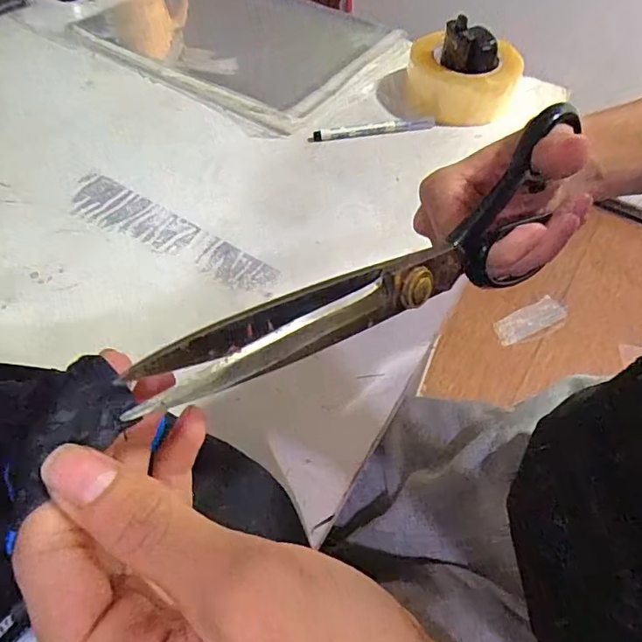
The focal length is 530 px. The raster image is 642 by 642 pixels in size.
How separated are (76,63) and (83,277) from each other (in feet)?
1.24

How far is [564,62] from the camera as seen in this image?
1514mm

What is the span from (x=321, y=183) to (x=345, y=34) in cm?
36.7

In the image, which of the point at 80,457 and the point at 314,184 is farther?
the point at 314,184

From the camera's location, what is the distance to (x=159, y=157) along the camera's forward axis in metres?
0.56

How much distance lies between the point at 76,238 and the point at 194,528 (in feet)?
1.44

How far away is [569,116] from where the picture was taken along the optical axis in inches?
9.45

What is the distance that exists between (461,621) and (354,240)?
1.044 feet

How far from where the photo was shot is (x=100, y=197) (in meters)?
0.53

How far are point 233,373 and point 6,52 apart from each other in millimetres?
750

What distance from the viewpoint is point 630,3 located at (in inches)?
53.82

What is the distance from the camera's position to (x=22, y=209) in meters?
0.51

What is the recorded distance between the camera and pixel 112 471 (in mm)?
131

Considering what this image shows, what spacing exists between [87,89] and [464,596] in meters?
0.67

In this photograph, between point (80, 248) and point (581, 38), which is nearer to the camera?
point (80, 248)

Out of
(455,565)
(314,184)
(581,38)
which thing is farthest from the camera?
(581,38)

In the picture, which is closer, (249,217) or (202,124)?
(249,217)

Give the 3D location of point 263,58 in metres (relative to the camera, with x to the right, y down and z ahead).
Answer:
(-0.084, -0.388, 0.775)

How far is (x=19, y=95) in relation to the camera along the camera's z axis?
0.62 metres

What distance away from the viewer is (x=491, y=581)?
380mm

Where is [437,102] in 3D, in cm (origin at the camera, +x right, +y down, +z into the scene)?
(13.2, -24.6, 59.2)

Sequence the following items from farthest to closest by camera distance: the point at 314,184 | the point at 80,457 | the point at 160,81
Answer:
the point at 160,81 > the point at 314,184 > the point at 80,457

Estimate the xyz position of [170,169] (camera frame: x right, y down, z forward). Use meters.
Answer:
(-0.156, -0.158, 0.548)
